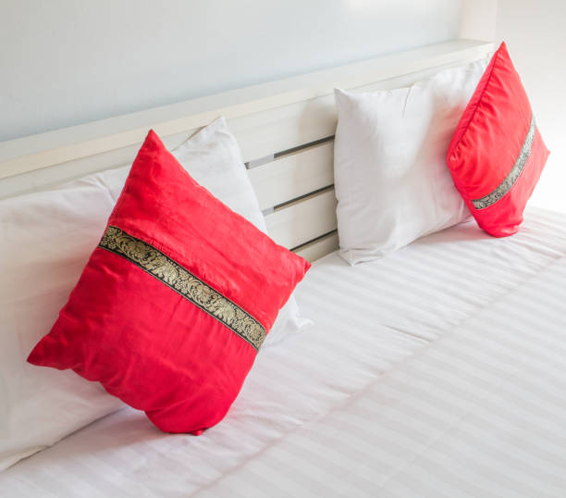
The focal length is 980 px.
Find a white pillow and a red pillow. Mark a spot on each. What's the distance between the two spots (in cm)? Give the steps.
White pillow: pixel (399, 163), depth: about 222.9 cm
Red pillow: pixel (172, 298), depth: about 165.0 cm
Gap across the image: about 52.8 cm
Depth gap = 222.9 - 165.0 = 57.9 cm
Distance = sqrt(gap across the image^2 + depth gap^2) = sqrt(52.8^2 + 57.9^2) = 78.4 cm
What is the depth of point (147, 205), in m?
1.662
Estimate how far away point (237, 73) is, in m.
2.152
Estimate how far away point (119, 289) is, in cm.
160.7
